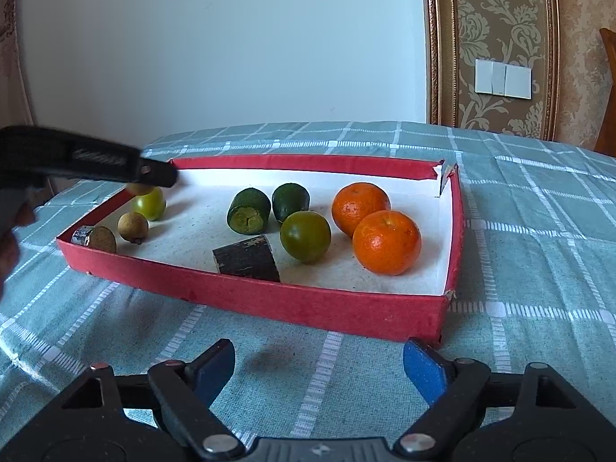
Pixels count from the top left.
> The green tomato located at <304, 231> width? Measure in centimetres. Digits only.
3.5
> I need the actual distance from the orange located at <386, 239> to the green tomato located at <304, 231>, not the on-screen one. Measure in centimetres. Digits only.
5.5
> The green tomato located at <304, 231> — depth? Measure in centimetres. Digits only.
22.2
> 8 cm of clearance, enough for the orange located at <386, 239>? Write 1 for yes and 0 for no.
1
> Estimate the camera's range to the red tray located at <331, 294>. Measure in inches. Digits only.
6.3
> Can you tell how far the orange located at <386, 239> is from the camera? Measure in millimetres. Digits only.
202
